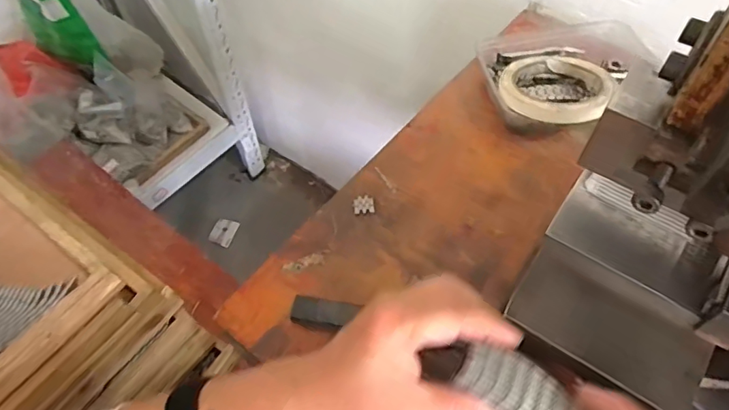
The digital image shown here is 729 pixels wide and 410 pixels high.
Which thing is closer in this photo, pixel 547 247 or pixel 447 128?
pixel 547 247

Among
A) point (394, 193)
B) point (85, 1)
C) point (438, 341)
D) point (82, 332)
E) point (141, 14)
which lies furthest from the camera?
point (141, 14)

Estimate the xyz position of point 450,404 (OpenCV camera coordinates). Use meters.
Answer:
(0.046, 0.107, 0.273)

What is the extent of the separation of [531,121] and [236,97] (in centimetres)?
80.8

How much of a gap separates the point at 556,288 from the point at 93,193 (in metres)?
0.671

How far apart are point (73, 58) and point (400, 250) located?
41.64 inches

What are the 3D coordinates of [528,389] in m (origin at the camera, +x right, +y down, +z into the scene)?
(0.092, 0.104, 0.283)

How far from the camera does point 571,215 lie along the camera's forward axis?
0.329m

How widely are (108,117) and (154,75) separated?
20.5cm

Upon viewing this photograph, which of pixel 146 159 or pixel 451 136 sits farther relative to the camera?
pixel 146 159

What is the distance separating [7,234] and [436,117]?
1.307 feet

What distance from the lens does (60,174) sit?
747 mm

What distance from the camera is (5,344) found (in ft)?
1.131

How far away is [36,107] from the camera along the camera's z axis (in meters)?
1.042

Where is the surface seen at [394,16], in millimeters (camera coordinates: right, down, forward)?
(52, -329, 885)

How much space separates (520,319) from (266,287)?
0.205 metres

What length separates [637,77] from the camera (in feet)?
0.900

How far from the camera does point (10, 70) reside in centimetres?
108.0

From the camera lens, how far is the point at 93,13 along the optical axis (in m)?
1.030

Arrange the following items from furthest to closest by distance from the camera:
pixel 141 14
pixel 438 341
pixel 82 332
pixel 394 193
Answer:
pixel 141 14, pixel 394 193, pixel 82 332, pixel 438 341

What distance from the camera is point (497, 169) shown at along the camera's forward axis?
47.2cm

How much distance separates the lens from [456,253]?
0.430 m

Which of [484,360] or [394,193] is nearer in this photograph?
[484,360]
